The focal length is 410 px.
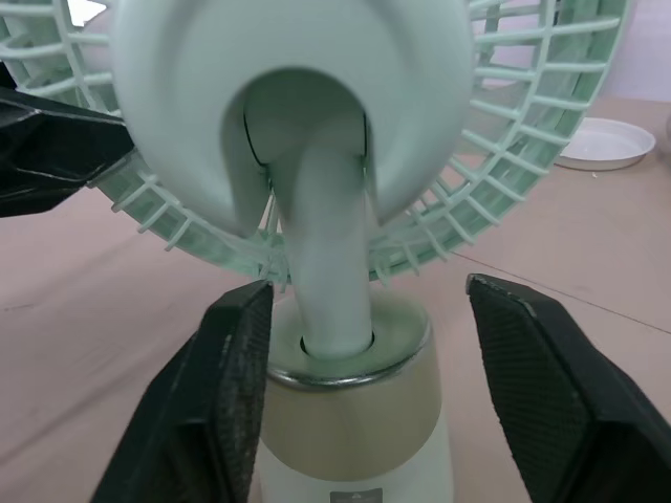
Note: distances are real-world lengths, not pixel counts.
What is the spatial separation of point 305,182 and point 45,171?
57 mm

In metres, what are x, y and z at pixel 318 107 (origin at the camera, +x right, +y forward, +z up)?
(-0.003, 0.064, 0.023)

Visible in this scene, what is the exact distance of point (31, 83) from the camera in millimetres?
93

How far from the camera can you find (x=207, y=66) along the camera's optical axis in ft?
0.17

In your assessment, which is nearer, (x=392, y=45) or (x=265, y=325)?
(x=392, y=45)

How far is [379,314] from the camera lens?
5.03 inches

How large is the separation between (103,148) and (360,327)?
0.07 metres

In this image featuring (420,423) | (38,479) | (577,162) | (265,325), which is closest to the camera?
(265,325)

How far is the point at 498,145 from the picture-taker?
0.326ft

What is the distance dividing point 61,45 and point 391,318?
109 mm

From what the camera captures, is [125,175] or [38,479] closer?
[125,175]

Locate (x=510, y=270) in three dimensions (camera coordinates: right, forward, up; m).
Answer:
(0.111, 0.264, -0.010)

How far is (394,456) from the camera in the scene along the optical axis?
0.383 ft

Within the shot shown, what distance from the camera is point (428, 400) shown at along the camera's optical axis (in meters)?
0.12

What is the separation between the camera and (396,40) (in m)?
0.05

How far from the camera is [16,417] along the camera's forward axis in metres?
0.23

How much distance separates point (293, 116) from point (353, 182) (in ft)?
0.07

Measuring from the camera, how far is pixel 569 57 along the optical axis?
0.291 ft

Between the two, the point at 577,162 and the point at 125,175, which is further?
the point at 577,162

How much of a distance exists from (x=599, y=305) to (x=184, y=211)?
23.0 cm

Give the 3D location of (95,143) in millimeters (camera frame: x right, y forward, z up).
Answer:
(-52, 87, 24)

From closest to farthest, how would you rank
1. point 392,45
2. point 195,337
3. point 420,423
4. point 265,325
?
1. point 392,45
2. point 195,337
3. point 265,325
4. point 420,423
